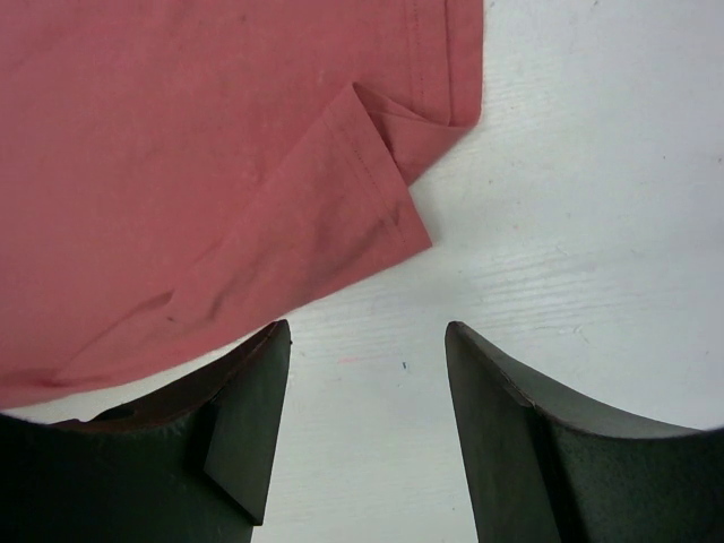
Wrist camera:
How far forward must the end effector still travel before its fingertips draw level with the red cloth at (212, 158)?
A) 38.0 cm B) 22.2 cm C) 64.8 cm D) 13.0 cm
D) 13.0 cm
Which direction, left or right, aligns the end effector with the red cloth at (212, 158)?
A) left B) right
A) left
